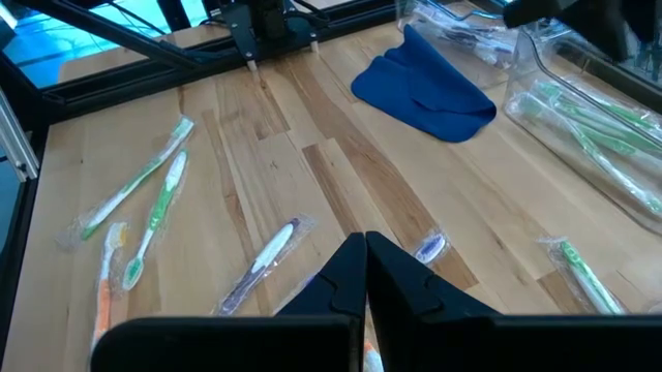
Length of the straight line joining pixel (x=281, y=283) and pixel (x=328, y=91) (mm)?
285 mm.
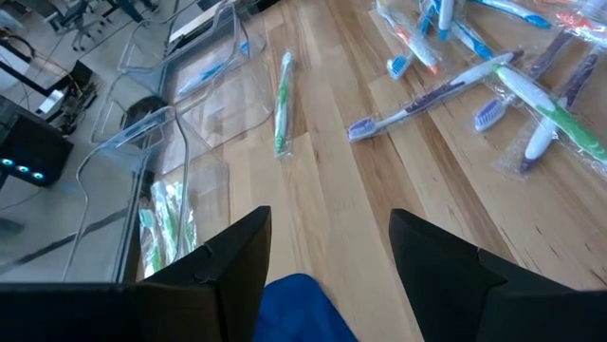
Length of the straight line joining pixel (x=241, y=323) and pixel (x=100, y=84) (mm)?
4657 mm.
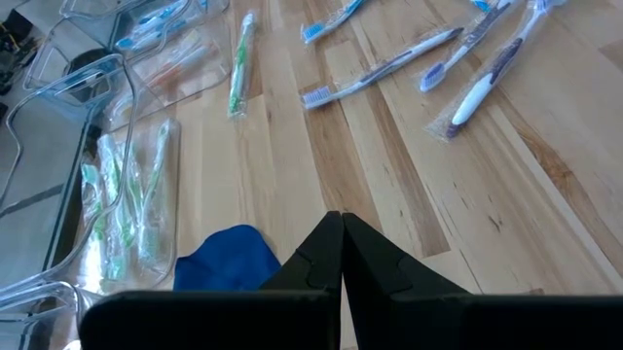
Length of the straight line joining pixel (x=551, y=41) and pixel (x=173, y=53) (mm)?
512 mm.
